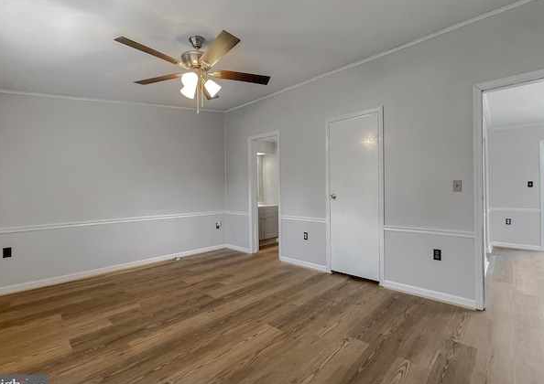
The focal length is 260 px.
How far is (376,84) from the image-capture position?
307cm

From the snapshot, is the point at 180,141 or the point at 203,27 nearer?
the point at 203,27

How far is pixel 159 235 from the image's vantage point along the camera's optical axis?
4481mm

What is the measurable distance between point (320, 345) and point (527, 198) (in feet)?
18.7

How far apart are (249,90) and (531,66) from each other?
3.18 meters

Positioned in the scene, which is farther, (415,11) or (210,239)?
(210,239)

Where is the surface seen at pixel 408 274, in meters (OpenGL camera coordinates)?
(1.51, -0.92, -2.90)

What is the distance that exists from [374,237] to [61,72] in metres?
4.18

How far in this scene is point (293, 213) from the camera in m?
4.10

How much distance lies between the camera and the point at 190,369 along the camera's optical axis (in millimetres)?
1778

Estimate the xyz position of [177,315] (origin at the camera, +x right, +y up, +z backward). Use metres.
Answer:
(-0.92, -1.20, -2.54)

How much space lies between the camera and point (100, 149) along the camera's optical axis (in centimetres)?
397

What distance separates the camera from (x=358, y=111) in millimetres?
3247

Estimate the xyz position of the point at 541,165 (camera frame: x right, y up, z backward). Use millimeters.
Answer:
(5164, 502, -4956)

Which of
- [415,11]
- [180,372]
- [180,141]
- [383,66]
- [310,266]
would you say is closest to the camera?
[180,372]

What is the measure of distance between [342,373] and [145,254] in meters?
3.66

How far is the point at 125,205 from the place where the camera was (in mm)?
4179

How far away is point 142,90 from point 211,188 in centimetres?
205

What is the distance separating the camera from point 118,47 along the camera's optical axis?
257cm

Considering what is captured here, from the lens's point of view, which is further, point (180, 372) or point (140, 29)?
point (140, 29)

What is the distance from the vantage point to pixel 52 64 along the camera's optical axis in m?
2.85

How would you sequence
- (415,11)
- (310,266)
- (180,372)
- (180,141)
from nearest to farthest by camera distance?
(180,372), (415,11), (310,266), (180,141)

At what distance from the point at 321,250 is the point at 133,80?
3415 mm
